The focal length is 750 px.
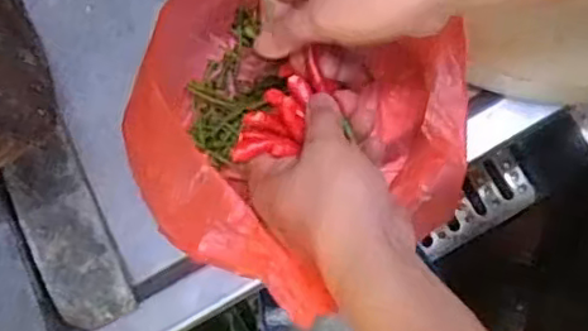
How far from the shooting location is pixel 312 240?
0.400m

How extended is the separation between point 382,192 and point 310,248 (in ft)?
0.162

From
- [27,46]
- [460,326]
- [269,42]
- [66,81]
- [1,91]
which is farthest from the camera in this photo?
[66,81]

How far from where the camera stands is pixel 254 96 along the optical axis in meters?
0.576

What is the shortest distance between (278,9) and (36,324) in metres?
0.267

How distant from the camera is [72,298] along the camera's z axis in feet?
1.768

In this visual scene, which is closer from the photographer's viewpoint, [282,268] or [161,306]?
[282,268]

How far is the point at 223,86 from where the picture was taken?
23.47 inches

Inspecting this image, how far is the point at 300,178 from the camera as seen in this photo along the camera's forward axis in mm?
415

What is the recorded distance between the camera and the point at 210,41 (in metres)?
0.590

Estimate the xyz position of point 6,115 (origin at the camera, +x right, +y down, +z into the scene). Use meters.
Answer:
(-0.150, -0.026, 0.403)

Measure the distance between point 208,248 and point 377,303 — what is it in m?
0.087

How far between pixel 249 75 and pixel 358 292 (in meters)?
0.259

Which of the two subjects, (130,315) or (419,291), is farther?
(130,315)

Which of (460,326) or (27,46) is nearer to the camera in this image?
(460,326)

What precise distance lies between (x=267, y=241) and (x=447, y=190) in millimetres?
148

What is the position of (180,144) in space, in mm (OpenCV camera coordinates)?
(-60, -11, 402)

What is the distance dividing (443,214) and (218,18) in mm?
241

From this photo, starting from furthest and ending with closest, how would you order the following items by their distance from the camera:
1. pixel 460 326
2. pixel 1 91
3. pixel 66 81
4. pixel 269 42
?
pixel 66 81 → pixel 269 42 → pixel 1 91 → pixel 460 326

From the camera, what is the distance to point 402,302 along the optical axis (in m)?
0.372

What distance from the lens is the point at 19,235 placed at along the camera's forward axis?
0.545m

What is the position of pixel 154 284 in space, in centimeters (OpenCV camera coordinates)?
(-10.1, 8.7, 56.2)

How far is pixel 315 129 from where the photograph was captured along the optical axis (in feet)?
1.407
